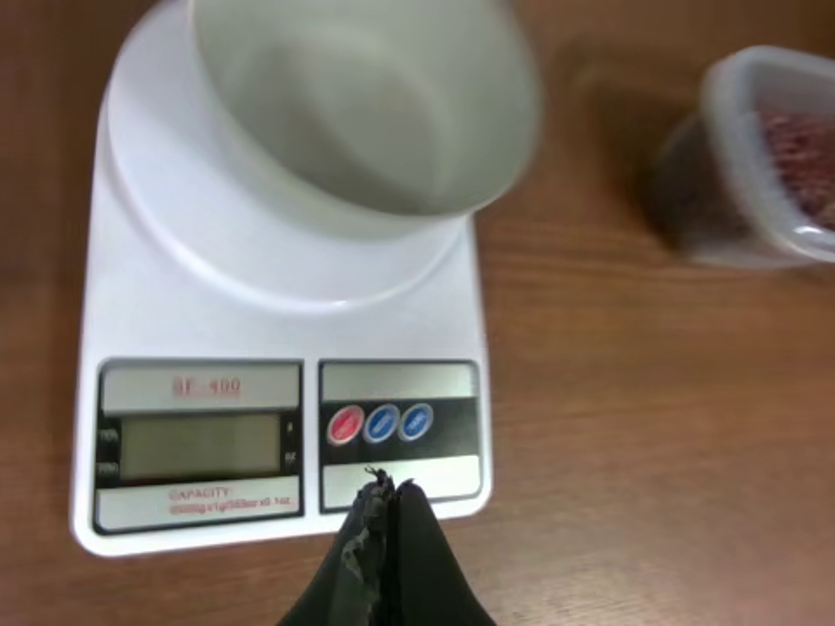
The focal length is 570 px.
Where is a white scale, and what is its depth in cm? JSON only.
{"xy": [284, 345], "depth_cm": 20.9}
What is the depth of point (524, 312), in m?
0.283
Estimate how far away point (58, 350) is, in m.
0.200
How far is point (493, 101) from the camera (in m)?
0.213
